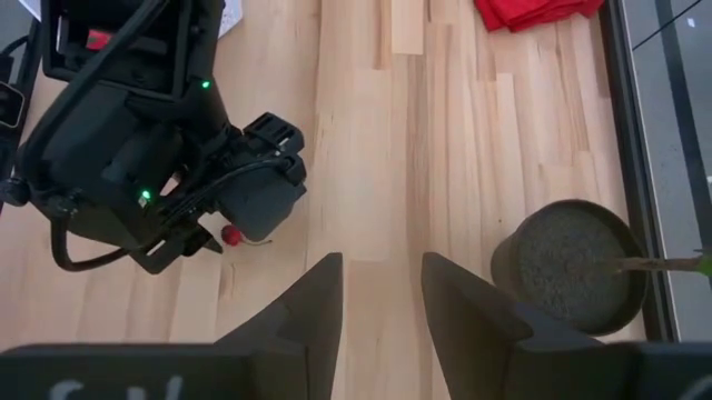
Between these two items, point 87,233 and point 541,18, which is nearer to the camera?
point 87,233

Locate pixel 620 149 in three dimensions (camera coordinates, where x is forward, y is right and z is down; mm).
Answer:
(453, 339, -67)

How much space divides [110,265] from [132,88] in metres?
0.274

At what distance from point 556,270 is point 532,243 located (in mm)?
33

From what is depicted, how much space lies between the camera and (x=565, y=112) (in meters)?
0.463

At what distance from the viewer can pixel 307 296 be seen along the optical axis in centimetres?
7.5

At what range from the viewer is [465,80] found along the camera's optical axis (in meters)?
0.465

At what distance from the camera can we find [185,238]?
28.6cm

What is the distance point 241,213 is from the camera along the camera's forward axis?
271 millimetres

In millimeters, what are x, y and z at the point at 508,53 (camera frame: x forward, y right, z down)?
(478, 208, -198)

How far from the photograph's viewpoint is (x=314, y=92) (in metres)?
0.447

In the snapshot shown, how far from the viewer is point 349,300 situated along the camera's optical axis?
0.393m

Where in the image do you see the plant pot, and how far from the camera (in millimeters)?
[570,267], 332 millimeters

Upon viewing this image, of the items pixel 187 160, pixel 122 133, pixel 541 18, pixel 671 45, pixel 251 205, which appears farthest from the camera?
pixel 671 45

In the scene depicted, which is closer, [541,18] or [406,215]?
[406,215]

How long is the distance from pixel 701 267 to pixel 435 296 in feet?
0.712

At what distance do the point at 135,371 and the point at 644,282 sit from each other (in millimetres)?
410

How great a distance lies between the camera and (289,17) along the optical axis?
46.9 cm
